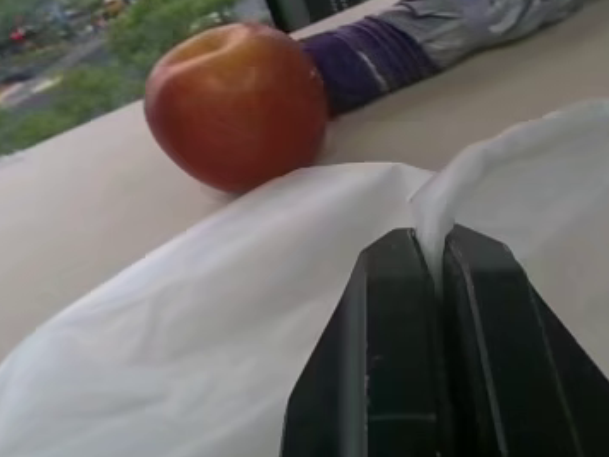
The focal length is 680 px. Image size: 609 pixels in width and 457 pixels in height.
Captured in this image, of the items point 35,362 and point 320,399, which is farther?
point 35,362

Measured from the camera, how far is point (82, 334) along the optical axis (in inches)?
9.61

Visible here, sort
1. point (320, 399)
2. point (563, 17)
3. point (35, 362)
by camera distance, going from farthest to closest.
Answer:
1. point (563, 17)
2. point (35, 362)
3. point (320, 399)

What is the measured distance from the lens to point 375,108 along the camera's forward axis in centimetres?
37.8

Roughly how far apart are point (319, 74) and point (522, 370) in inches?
12.30

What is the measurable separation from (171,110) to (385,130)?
0.366ft

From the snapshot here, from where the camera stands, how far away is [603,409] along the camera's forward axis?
0.062 metres

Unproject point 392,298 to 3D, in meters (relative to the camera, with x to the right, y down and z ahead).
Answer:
(0.010, 0.008, 0.074)

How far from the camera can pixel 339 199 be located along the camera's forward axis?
0.785 ft

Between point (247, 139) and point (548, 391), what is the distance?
0.263 meters

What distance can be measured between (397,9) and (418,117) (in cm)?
6.5

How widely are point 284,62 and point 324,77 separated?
47 mm

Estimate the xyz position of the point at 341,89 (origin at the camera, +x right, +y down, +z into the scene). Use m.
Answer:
(0.020, -0.075, 0.365)

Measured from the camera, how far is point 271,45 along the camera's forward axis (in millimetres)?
321

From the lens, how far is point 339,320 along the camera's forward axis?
0.074 meters

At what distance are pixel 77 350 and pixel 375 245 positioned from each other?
17.7 cm

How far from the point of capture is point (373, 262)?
0.081m

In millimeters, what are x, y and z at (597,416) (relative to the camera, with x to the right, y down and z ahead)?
(27, 18, 61)

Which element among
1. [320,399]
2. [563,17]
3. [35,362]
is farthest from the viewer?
[563,17]

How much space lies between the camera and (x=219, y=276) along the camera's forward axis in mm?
239

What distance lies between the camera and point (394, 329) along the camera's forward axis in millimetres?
70
